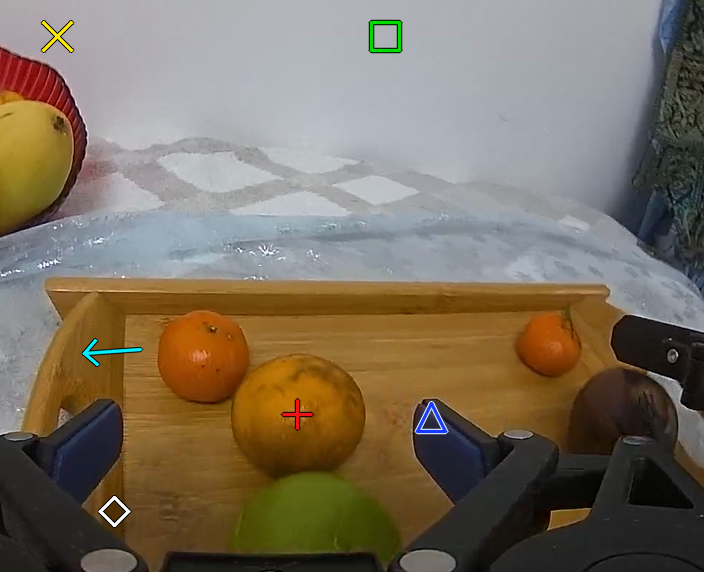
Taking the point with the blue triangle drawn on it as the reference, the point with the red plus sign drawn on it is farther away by 6.5 centimeters.
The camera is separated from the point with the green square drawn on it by 54.1 centimeters.
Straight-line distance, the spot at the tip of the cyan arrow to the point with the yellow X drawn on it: 40.2 centimeters.
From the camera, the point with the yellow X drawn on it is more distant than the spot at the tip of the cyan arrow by 22.8 centimeters.
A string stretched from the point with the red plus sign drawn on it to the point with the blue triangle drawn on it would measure 7.7 centimeters.
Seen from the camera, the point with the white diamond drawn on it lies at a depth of 18.2 centimeters.
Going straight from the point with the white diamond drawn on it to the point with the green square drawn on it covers 52.0 centimeters.
